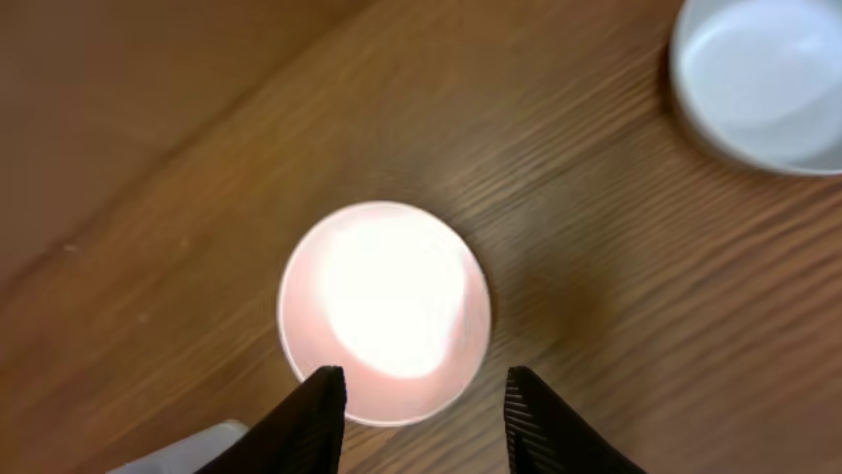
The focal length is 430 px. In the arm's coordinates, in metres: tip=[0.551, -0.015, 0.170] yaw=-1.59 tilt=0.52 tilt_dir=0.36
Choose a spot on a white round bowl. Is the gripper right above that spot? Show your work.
White round bowl: at (771, 79)
Going straight down, the gripper lands at: (475, 307)
Offset right in the image ≈ 0.165 m
Offset up in the image ≈ 0.129 m
Image right, in the arm's axes = (cos(yaw), sin(yaw)) = (cos(-1.59), sin(-1.59)) = (-0.019, -1.000)
Image up, in the arm's axes = (-sin(yaw), cos(yaw)) = (1.000, -0.019)
Move = offset right × image right + offset up × image up = 0.165 × (-0.019, -1.000) + 0.129 × (1.000, -0.019) = (0.126, -0.167) m
New position = tip + move = (0.551, -0.015) + (0.126, -0.167) = (0.677, -0.182) m
Distance to move = √(0.126² + (-0.167)²) = 0.209 m
Lined up (within 0.02 m)? 0.209 ≥ 0.02, so no
